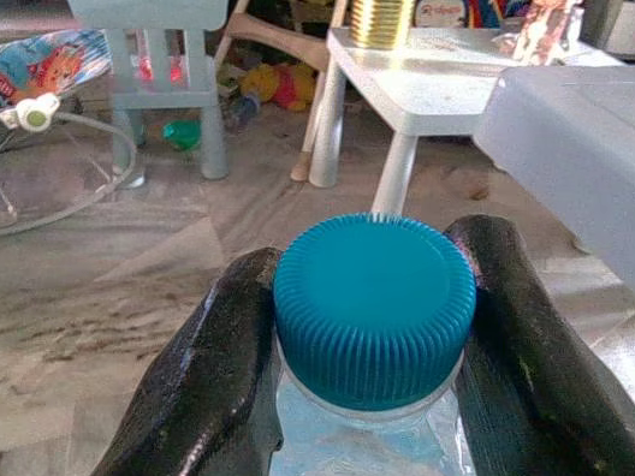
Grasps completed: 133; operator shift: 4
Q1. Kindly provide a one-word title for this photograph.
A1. Grasp

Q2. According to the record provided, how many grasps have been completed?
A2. 133 grasps

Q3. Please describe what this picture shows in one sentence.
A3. Two dark gripper fingers hold a clear container with a ribbed blue cap above a marbled floor, with small pale furniture and toys in the background.

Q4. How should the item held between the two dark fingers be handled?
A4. Keep it upright and grip gently.

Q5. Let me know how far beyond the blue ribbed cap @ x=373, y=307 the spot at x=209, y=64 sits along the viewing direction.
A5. ~1198 millimetres.

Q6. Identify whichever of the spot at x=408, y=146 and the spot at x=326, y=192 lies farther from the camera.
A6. The spot at x=326, y=192.

